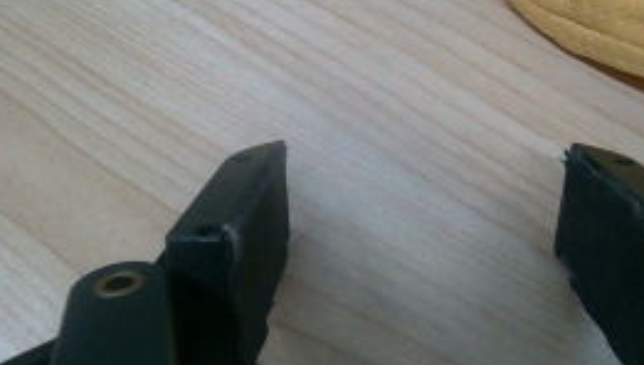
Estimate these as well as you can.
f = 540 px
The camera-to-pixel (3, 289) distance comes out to 0.112 m.
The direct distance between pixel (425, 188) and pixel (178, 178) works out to 0.054 m.
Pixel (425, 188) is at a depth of 0.114 m.
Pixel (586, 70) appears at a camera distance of 0.125 m.
